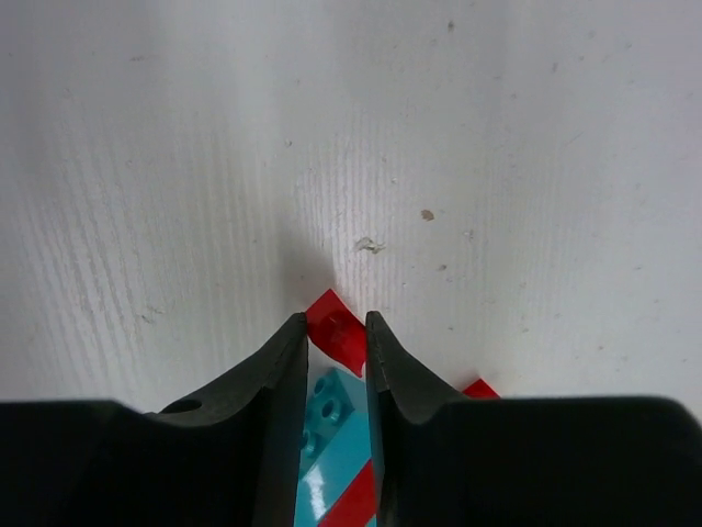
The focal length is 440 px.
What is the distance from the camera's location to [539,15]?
166 millimetres

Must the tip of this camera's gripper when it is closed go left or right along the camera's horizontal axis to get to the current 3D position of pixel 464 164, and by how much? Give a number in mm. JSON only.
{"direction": "right", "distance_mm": 50}

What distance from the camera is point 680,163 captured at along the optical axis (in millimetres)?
203

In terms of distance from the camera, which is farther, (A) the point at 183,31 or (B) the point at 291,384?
(A) the point at 183,31

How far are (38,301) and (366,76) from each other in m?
0.140

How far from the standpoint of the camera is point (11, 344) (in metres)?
0.150

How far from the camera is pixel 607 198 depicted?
0.198 metres

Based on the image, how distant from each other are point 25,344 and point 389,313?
5.34 inches

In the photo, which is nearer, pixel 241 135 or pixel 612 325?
pixel 241 135

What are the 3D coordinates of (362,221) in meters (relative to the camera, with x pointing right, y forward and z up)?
(0.004, 0.171, 0.018)

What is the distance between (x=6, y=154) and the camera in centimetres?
13.4

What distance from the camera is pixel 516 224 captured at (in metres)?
0.189

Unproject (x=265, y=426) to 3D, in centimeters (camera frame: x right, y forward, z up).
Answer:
(-1.6, 7.8, -2.9)

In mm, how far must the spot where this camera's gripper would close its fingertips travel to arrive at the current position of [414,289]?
48

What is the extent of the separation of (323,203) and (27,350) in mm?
118

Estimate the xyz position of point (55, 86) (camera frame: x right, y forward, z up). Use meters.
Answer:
(-0.092, 0.132, 0.056)

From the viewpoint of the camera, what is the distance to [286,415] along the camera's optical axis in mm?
99

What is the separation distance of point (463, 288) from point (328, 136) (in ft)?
0.287

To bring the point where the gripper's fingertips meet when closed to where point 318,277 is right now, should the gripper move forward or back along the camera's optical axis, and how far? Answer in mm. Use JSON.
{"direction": "forward", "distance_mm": 23}

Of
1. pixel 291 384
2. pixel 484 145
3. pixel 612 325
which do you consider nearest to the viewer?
pixel 291 384

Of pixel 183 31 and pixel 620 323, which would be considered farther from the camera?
pixel 620 323

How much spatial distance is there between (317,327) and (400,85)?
0.306ft

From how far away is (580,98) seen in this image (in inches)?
7.09

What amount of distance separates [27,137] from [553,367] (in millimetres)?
238

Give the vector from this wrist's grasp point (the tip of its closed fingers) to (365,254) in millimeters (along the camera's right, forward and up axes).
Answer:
(10, 26, 24)

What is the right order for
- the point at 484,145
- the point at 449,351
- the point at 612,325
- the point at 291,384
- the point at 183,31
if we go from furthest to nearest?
1. the point at 612,325
2. the point at 449,351
3. the point at 484,145
4. the point at 183,31
5. the point at 291,384

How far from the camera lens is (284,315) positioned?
173mm
